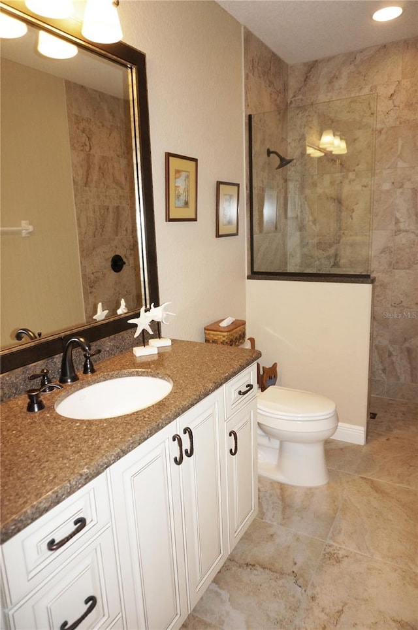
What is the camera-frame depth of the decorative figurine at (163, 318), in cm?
184.9
